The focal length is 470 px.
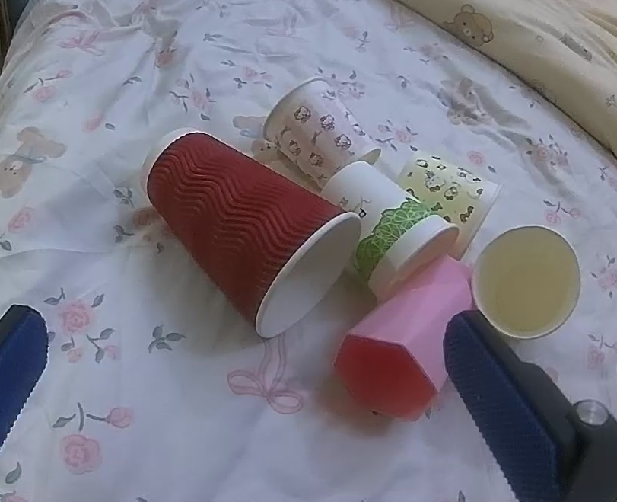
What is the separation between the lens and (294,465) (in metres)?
0.246

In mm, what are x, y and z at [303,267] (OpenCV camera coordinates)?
(-3, 10, 275)

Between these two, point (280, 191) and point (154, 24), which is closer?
point (280, 191)

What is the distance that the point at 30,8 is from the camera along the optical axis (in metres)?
0.398

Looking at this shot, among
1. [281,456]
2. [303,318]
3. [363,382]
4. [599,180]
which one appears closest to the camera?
[281,456]

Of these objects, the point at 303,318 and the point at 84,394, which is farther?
the point at 303,318

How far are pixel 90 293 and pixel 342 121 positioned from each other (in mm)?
210

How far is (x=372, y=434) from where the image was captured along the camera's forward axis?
27.0 cm

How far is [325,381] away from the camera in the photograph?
282mm

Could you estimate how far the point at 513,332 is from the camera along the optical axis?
0.885 feet

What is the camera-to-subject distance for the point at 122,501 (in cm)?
19.8

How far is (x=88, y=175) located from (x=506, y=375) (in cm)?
28.3

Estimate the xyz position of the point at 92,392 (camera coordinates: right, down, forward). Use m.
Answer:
(-0.111, 0.079, 0.223)

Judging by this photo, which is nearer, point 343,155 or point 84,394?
point 84,394

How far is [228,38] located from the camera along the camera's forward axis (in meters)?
0.440

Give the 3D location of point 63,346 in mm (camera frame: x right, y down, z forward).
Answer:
(-133, 57, 232)

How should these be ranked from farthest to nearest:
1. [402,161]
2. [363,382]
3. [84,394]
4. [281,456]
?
[402,161]
[363,382]
[281,456]
[84,394]

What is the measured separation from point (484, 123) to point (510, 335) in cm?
29.0

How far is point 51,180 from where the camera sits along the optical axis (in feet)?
0.897

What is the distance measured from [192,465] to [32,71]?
13.49 inches

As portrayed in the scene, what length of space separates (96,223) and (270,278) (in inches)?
5.29

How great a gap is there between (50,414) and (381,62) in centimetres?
46.7

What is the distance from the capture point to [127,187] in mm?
307
